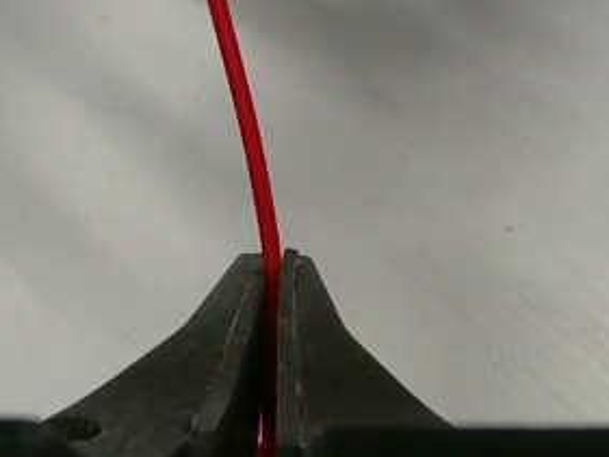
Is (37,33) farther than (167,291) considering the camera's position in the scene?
Yes

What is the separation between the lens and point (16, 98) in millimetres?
303

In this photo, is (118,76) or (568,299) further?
(118,76)

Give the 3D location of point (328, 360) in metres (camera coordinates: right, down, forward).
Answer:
(0.003, 0.015, 0.096)

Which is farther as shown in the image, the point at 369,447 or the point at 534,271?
the point at 534,271

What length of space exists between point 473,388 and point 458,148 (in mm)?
70

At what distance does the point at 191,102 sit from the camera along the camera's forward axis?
0.927 feet

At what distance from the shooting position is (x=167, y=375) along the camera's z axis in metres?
0.091

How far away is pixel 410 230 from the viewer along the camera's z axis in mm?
250

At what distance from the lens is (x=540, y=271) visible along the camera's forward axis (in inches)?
9.30

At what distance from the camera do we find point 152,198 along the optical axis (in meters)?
0.276

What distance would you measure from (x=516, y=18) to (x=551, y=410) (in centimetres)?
11.8

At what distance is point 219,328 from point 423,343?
0.464 feet

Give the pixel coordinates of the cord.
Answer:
(235, 85)

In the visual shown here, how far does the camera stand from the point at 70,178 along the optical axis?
0.287 m

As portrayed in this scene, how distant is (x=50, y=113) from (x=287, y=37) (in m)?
0.088

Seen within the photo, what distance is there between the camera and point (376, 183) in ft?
0.843

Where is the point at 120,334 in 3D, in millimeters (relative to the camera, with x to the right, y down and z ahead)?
(-57, 33, 266)
